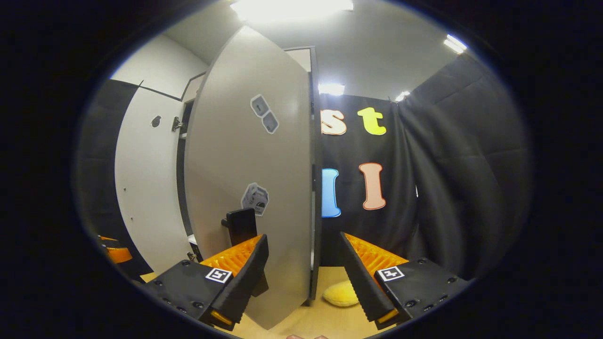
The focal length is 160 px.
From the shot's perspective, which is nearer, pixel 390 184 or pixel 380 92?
pixel 390 184

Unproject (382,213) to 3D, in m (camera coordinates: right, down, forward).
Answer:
(0.468, 0.269, 0.756)

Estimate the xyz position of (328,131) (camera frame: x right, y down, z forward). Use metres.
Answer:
(0.157, -0.285, 0.861)

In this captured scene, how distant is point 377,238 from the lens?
73.3cm

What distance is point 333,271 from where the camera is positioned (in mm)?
669

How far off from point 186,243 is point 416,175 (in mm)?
1230

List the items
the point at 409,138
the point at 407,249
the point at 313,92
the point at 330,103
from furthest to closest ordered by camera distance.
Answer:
the point at 330,103, the point at 409,138, the point at 407,249, the point at 313,92

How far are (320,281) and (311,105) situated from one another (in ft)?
2.80

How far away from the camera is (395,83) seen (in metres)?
0.93

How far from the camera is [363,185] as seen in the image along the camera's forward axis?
0.79 metres

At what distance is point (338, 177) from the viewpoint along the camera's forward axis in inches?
31.34

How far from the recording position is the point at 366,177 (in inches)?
31.57

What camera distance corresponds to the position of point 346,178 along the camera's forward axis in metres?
0.80

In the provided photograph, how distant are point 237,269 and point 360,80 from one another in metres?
1.50

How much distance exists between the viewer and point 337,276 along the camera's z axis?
2.015ft

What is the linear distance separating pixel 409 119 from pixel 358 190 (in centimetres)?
67.4

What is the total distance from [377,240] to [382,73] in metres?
1.58

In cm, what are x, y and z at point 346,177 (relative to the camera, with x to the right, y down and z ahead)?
(24.4, 3.1, 79.8)

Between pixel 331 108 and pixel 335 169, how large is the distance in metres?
0.51

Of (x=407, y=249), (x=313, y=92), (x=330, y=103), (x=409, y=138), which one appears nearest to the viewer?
(x=313, y=92)

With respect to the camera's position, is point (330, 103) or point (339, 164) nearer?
point (339, 164)

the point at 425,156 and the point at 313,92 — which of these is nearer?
the point at 313,92

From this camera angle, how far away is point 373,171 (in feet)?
2.66
